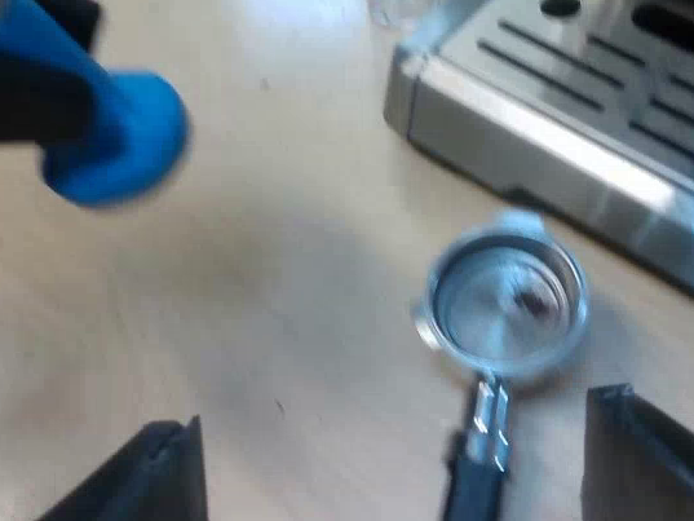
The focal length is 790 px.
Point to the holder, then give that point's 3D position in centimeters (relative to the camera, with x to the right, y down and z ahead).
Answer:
[505,297], at (6.1, 1.4, 30.3)

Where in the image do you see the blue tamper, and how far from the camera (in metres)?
(114,133), 0.240 metres

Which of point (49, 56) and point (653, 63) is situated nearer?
point (49, 56)

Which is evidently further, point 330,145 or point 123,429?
point 330,145

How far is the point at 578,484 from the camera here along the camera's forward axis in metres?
0.31

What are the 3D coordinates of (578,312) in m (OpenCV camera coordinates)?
(0.082, 0.018, 0.278)

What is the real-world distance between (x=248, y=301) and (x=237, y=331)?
0.02 meters

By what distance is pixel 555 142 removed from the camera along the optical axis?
33.0cm

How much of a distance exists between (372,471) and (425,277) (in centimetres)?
9.4

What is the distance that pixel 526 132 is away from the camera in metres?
0.34

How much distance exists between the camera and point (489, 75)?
0.35 m

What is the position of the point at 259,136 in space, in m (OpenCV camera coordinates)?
(-0.046, -0.066, 0.422)

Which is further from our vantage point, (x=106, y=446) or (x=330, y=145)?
(x=330, y=145)

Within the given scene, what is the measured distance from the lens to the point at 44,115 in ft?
0.72

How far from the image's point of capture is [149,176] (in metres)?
0.25

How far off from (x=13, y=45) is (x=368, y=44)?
0.868 feet

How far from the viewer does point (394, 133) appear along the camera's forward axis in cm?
41.1

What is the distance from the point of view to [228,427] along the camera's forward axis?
13.38 inches

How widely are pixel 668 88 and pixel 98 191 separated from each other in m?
0.23
